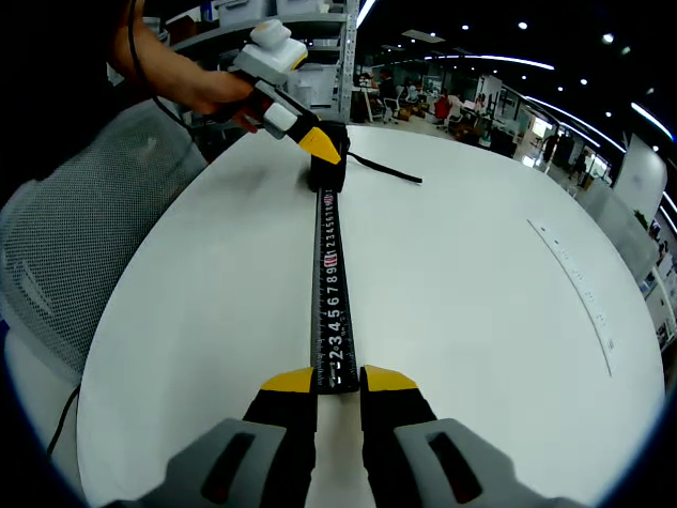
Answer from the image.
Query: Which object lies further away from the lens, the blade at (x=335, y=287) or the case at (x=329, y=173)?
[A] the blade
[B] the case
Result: B
